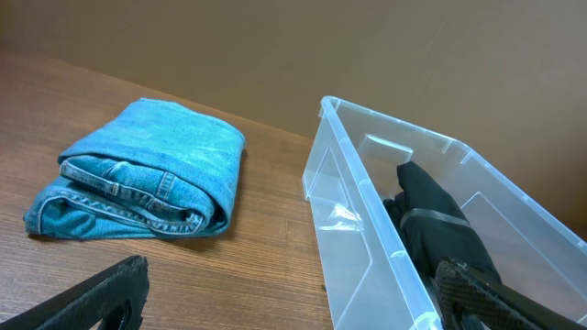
Which side of centre would the black garment at <437, 238> appear on in a copy of this photo wrongly mirrored left-to-right twice, left or right?
right
For a narrow frame that holds only half the photo, right or left, which half should go in so the part of the black garment at <437, 238> is included?
right
